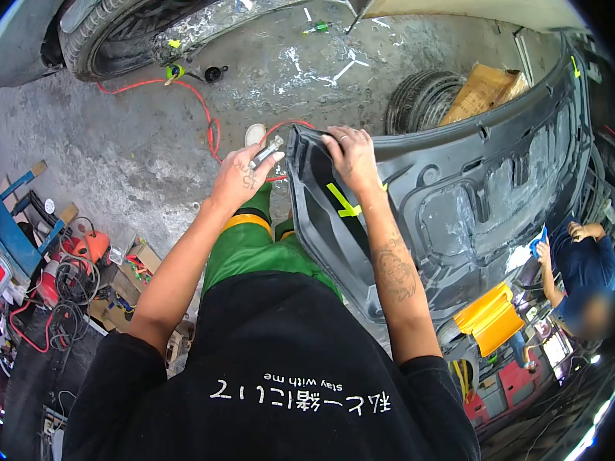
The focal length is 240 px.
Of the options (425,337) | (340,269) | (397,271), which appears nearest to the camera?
(425,337)

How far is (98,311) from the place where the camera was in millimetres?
1480

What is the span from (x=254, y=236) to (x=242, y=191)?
0.21 metres

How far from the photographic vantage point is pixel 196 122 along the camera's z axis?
1.04 m

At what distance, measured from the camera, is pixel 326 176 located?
1.591ft

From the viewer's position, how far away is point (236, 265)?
1.602 ft

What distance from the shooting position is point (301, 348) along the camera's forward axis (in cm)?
24.0

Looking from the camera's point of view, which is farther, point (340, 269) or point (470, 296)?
point (470, 296)

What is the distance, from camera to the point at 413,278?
0.34 meters

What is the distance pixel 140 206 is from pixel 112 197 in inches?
9.86

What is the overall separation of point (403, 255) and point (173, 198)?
1365mm

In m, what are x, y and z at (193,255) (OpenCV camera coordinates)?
(-0.177, 0.039, 0.334)

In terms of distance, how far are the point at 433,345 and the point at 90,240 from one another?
2039mm

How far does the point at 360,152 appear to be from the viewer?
40.3cm

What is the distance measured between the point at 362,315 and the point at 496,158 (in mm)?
680

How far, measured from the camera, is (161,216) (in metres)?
1.33

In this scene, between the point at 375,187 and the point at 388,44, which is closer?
the point at 375,187

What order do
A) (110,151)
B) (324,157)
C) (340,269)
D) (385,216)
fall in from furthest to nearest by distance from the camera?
(110,151), (340,269), (324,157), (385,216)

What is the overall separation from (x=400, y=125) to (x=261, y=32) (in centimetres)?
82.0

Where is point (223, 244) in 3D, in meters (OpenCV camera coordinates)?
(-0.200, 0.033, 0.535)

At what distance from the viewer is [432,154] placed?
1.586ft

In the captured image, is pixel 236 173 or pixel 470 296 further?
pixel 470 296

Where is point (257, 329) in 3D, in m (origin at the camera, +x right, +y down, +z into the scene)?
(-0.060, 0.119, 0.262)
